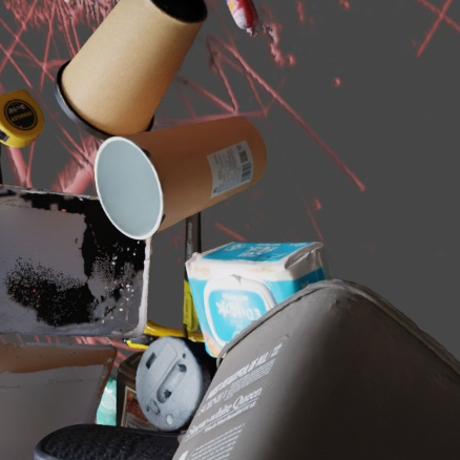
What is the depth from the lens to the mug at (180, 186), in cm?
74.4
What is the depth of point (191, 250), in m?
0.86
